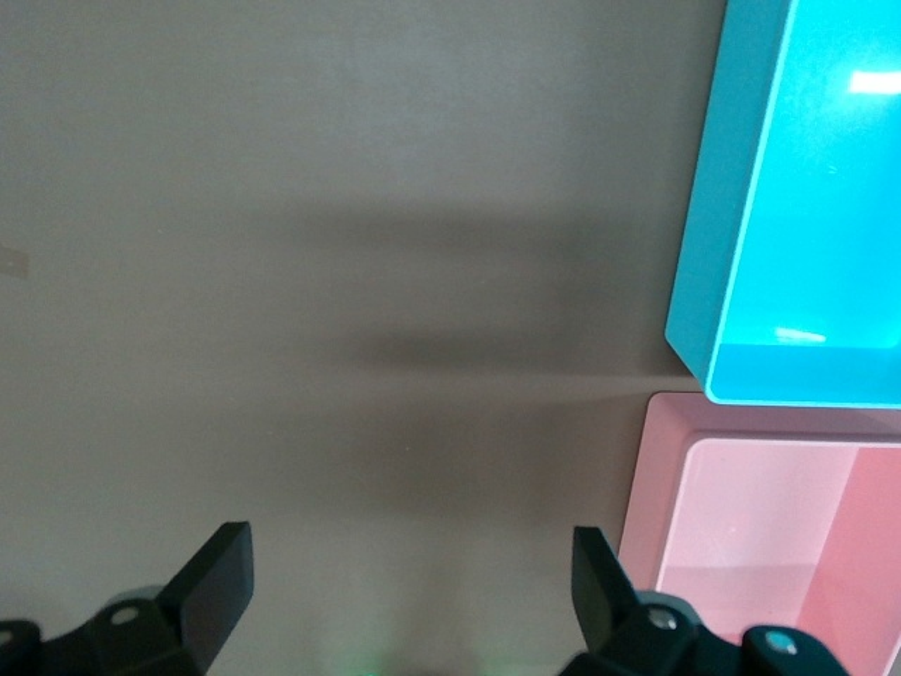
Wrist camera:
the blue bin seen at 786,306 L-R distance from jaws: 0.31 metres right
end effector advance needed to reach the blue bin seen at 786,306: 0.32 metres
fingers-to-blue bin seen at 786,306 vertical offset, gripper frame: 0.05 metres up
